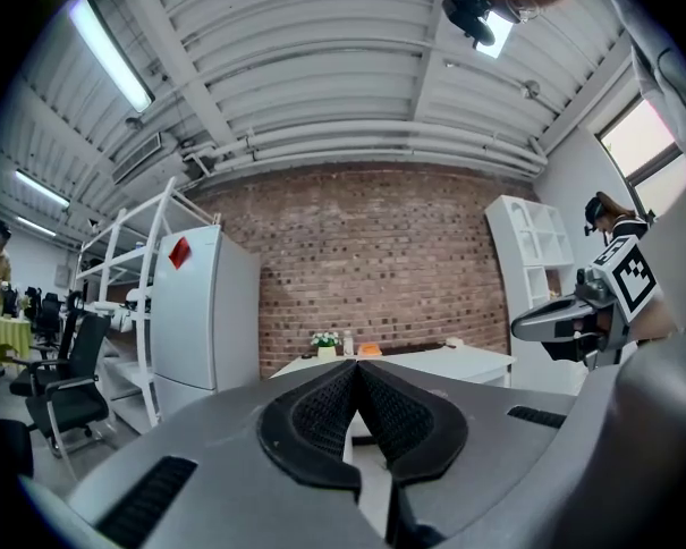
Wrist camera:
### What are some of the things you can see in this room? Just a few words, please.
Refrigerator, brick wall, office chairs, white shelves, table, flowers, ceiling lights.

### What depth would a depth sensor at the camera report for the point at (508,329), in m? Round it. Tell me briefly.
Somewhere near 1.1 meters.

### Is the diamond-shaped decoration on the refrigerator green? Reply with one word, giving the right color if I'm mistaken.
Red.

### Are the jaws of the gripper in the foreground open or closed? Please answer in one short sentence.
The gripper's jaws look closed, with their tips together.

